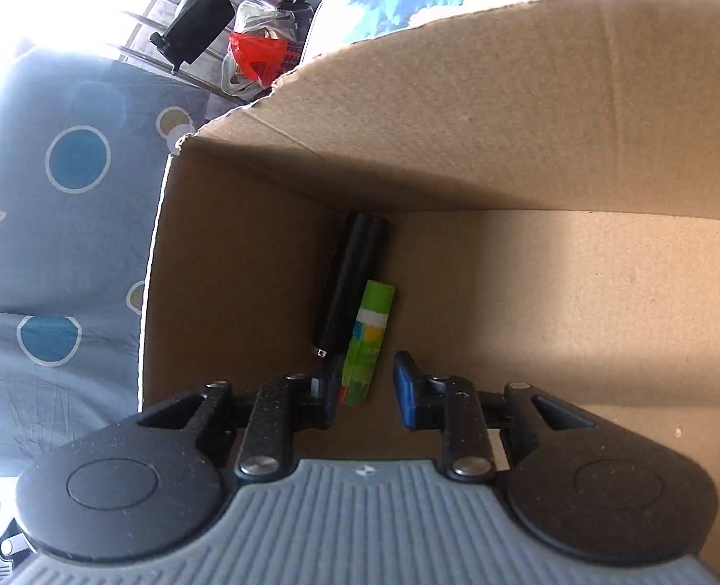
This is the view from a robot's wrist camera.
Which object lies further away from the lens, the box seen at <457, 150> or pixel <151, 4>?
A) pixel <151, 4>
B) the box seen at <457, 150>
A)
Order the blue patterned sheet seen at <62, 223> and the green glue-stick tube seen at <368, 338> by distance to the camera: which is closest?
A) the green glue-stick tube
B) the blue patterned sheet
A)
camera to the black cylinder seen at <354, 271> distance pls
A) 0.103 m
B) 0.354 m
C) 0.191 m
C)
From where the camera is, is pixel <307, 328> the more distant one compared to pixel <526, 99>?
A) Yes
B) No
A)
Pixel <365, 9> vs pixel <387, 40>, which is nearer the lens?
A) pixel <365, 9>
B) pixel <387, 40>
B)
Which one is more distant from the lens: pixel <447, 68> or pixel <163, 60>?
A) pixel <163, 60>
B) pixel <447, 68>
A)
